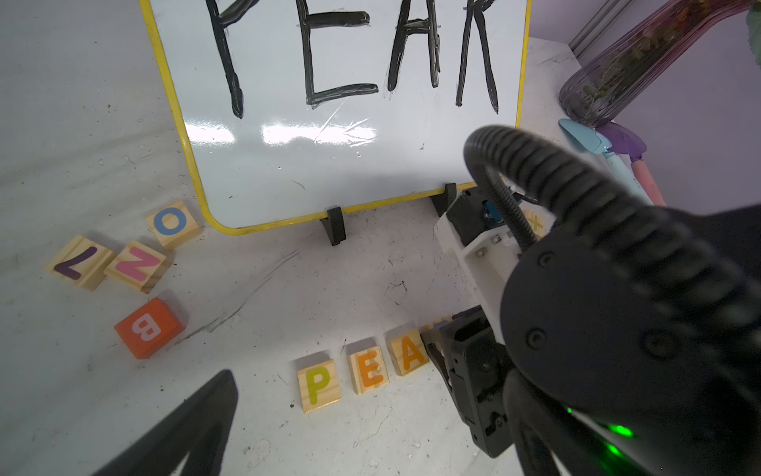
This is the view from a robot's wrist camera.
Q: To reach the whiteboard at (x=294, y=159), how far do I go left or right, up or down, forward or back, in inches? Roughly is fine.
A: 3 inches left; 1 inch up; 7 inches forward
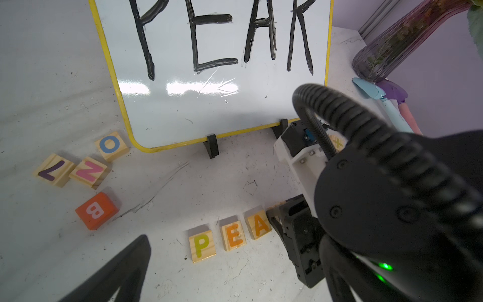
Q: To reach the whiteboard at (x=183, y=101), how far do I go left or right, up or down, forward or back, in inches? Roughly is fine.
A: 3 inches left; 1 inch up; 7 inches forward
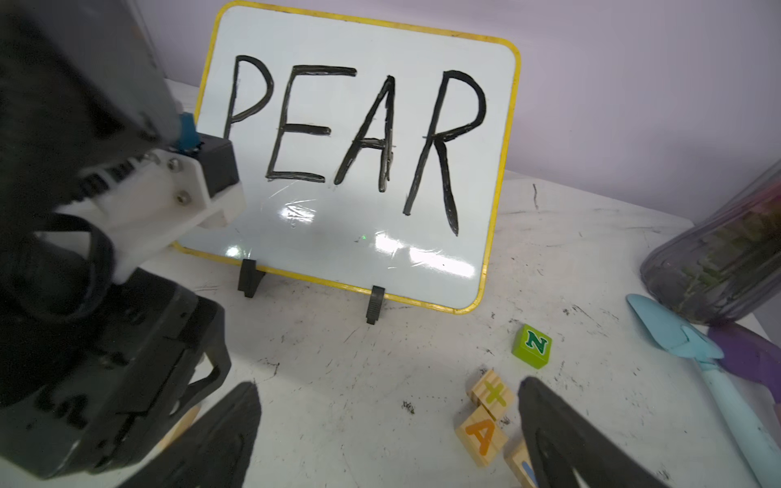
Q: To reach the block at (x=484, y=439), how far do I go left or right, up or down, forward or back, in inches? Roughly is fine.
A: 3 inches right; 6 inches down; 3 inches forward
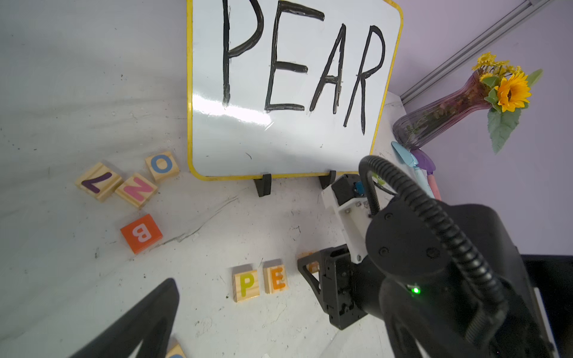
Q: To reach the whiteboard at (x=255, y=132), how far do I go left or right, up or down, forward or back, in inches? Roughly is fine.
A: 1 inch left; 0 inches up; 9 inches forward
